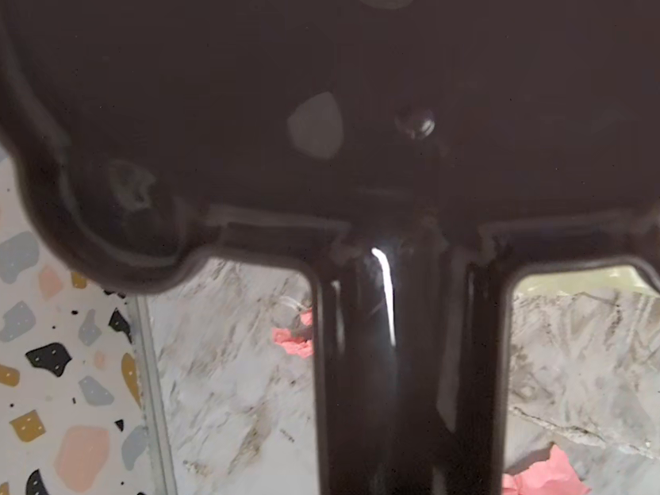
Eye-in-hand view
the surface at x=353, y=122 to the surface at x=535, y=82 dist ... 2.9 cm.
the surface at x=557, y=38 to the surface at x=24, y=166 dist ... 8.6 cm.
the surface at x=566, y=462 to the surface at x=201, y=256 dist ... 37.5 cm.
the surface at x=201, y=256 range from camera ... 8.8 cm.
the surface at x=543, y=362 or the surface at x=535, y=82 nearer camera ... The surface at x=535, y=82.
